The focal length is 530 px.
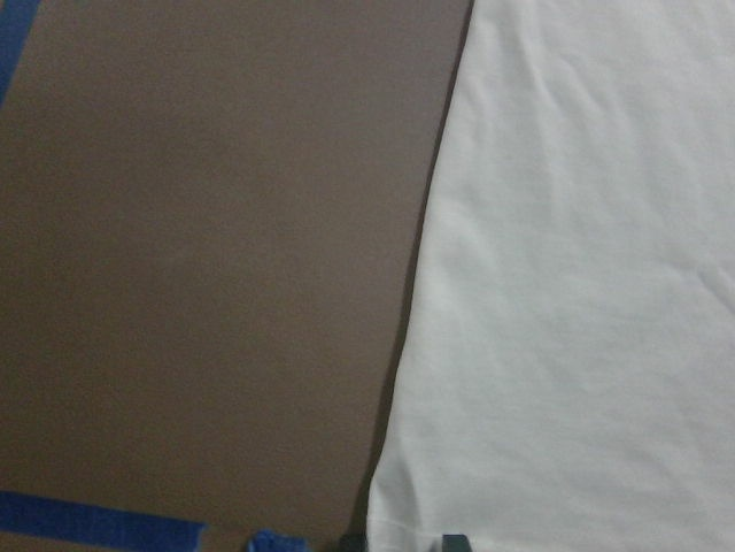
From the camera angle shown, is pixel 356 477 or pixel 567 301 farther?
pixel 567 301

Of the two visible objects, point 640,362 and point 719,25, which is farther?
point 719,25

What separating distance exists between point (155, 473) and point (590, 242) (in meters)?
0.157

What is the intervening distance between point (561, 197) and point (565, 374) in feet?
0.200

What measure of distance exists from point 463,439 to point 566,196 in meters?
0.091

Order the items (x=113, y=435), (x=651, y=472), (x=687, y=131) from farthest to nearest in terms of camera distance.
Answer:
(x=687, y=131), (x=651, y=472), (x=113, y=435)

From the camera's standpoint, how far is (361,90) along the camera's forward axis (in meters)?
0.182

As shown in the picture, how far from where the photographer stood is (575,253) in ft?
0.603

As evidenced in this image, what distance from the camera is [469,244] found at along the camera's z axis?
17.8 centimetres

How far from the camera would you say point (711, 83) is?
0.205 metres

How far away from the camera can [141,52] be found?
173mm

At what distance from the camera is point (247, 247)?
16.7cm

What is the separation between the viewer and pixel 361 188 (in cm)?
17.6

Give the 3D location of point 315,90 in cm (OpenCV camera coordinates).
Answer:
(-1.8, -6.3, 17.9)

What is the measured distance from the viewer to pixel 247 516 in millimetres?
153

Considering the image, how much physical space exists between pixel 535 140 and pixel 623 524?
13.0cm

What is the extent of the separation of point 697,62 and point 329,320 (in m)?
0.175

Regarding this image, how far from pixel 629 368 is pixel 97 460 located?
6.62 inches

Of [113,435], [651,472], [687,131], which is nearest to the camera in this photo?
[113,435]

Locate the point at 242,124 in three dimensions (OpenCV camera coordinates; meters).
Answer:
(-0.041, -0.050, 0.173)

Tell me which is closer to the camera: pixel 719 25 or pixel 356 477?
pixel 356 477

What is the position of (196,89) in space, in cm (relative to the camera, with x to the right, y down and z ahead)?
(-5.5, -6.2, 17.3)

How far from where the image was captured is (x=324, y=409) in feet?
0.531
